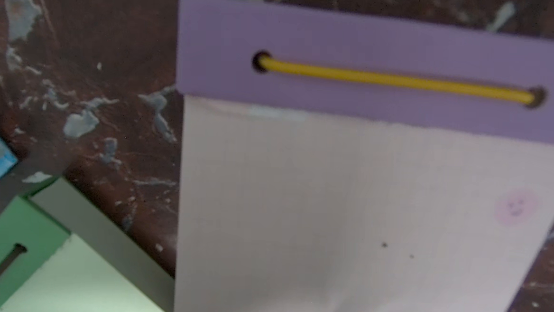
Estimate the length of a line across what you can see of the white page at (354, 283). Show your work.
True size ≈ 9.8 cm
Opposite edges: (179, 258), (508, 305)
Size in the image = √((508 − 179)² + (305 − 258)²) = 332 px
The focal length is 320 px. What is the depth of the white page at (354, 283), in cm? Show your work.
Distance = focal length × true size ÷ size in the image = 320 × 9.8 ÷ 332 = 9.4 cm
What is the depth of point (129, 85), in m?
0.095
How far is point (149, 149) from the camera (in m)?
0.103
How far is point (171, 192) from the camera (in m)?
0.108
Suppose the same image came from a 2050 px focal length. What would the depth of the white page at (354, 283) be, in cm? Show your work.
Distance = focal length × true size ÷ size in the image = 2050 × 9.8 ÷ 332 = 60.5 cm
